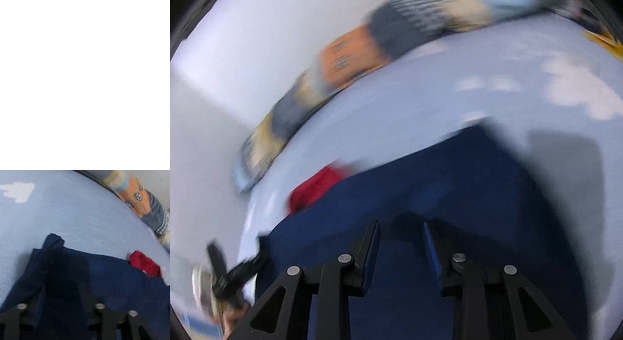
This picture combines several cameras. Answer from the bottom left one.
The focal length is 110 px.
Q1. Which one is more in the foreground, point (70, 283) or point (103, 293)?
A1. Point (70, 283)

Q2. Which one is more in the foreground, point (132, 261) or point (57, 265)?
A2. Point (57, 265)

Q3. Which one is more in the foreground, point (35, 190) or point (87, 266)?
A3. Point (87, 266)

